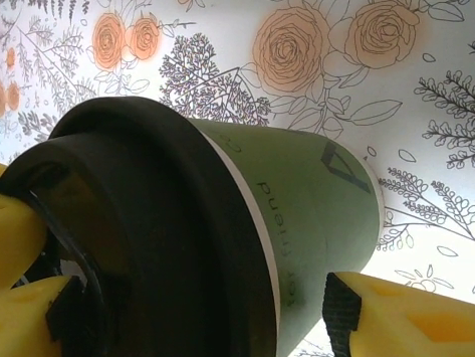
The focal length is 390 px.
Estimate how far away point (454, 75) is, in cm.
13.7
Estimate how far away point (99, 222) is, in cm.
7.8
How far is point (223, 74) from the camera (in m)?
0.209
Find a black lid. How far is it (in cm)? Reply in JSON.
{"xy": [141, 203], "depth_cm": 7.2}
